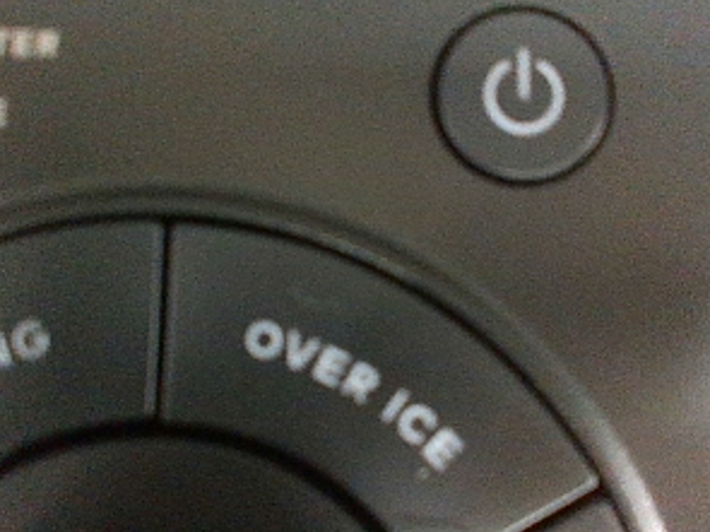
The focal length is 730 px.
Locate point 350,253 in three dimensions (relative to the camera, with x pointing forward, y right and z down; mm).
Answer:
(49, 0, -1)

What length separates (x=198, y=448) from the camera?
0.154ft

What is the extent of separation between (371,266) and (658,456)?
23mm

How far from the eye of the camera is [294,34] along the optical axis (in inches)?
1.99

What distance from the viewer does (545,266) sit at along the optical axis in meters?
0.050

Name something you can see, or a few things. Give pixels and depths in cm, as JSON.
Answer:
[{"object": "round power button", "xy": [521, 95], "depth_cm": 5.1}]

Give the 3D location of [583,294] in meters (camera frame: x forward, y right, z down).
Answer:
(0.050, 0.015, 0.002)

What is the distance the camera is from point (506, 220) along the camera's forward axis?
5.0 centimetres

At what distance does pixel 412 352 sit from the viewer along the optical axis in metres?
0.048

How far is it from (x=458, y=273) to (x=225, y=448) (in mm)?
19

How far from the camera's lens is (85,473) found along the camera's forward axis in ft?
0.153

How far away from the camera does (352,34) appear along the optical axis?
0.051m

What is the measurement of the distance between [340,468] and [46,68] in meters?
0.033

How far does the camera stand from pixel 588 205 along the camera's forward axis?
1.98 inches
